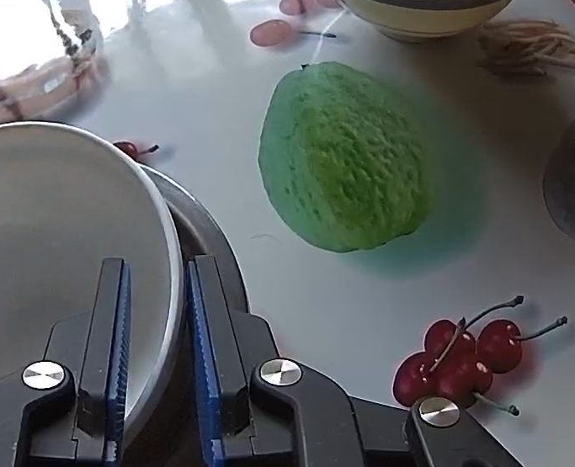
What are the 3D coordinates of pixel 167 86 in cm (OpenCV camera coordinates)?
(-5.4, -6.8, 22.8)

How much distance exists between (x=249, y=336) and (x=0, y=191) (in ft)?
0.32

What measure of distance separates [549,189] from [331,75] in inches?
4.26

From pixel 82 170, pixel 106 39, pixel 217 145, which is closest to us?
pixel 82 170

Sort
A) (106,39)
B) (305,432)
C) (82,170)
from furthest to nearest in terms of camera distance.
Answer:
1. (106,39)
2. (82,170)
3. (305,432)

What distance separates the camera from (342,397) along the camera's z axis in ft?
0.27

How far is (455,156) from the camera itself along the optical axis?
0.662 ft

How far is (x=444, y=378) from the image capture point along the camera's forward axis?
166 millimetres

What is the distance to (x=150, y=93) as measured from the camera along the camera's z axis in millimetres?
226

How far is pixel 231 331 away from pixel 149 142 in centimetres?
13.9

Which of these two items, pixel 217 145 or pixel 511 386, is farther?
pixel 217 145

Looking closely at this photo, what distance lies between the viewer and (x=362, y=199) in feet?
0.65

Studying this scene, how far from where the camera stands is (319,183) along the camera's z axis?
0.20m

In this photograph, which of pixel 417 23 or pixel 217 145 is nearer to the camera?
pixel 417 23

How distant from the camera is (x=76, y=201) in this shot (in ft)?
0.46

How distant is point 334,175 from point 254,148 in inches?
1.38

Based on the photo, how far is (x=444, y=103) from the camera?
0.21 metres

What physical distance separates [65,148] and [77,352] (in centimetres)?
7.0

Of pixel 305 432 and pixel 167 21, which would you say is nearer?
pixel 305 432

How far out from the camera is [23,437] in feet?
0.21

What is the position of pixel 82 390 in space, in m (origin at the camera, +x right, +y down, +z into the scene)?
(-0.032, 0.027, 0.078)

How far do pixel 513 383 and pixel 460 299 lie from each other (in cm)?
3.7

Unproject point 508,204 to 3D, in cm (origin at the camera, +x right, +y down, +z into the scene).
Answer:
(8.7, -0.8, 19.1)
